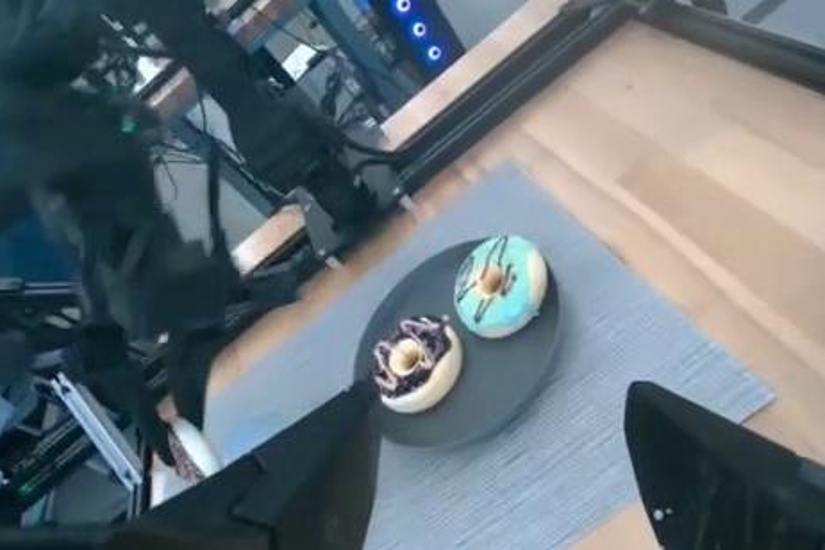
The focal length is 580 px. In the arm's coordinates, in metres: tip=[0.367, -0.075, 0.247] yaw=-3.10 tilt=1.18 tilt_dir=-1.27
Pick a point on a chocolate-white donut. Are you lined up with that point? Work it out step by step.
Chocolate-white donut: at (415, 359)
Where the gripper would land if lowered vertically: below the image
Error right in the image ≈ -0.181 m
Error up in the image ≈ 0.233 m
Image right, in the arm's axes = (cos(yaw), sin(yaw)) = (cos(-3.10), sin(-3.10)) = (-0.999, -0.042)
Image up, in the arm's axes = (-sin(yaw), cos(yaw)) = (0.042, -0.999)
Move = error right × image right + error up × image up = -0.181 × (-0.999, -0.042) + 0.233 × (0.042, -0.999) = (0.191, -0.225) m
Target = tip + move = (0.367, -0.075) + (0.191, -0.225) = (0.558, -0.300) m
Length of the move = √(0.191² + (-0.225)²) = 0.295 m
Lined up (within 0.02 m)? 0.295 ≥ 0.02, so no
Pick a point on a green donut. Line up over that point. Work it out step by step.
Green donut: at (500, 288)
Where the gripper would land if lowered vertically: below the image
Error right in the image ≈ -0.094 m
Error up in the image ≈ 0.256 m
Image right, in the arm's axes = (cos(yaw), sin(yaw)) = (cos(-3.10), sin(-3.10)) = (-0.999, -0.042)
Image up, in the arm's axes = (-sin(yaw), cos(yaw)) = (0.042, -0.999)
Move = error right × image right + error up × image up = -0.094 × (-0.999, -0.042) + 0.256 × (0.042, -0.999) = (0.105, -0.252) m
Target = tip + move = (0.367, -0.075) + (0.105, -0.252) = (0.472, -0.327) m
Length of the move = √(0.105² + (-0.252)²) = 0.273 m
Lined up before moving (within 0.02 m)? 0.273 ≥ 0.02, so no
